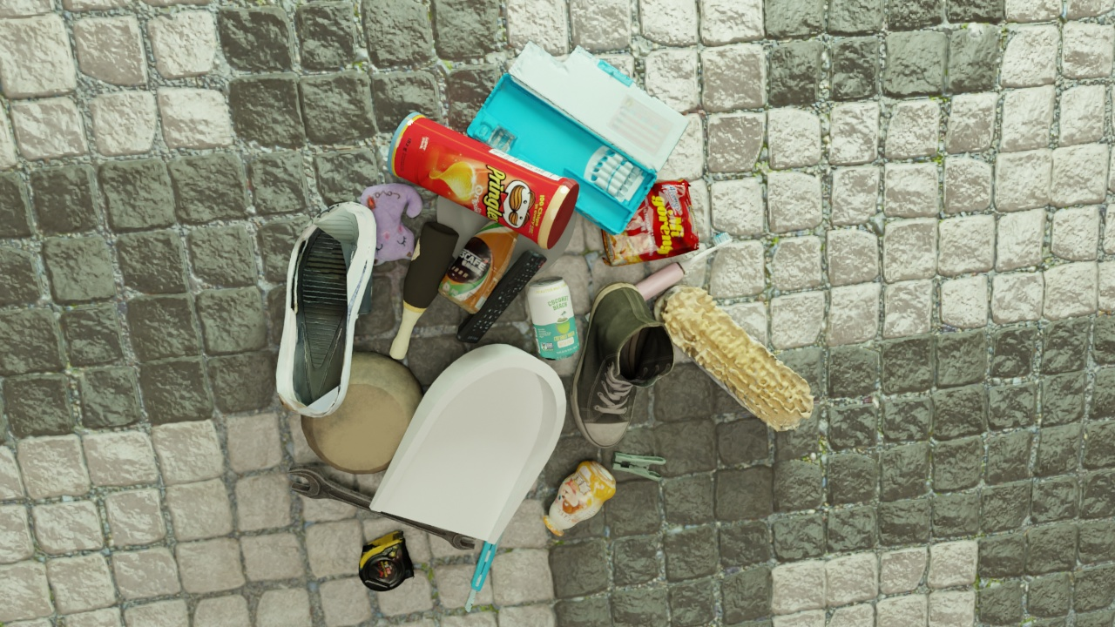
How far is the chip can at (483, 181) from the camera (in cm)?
94.1
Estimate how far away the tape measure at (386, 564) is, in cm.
109.3
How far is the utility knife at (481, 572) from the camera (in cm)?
112.9
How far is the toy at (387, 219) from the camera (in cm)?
99.7
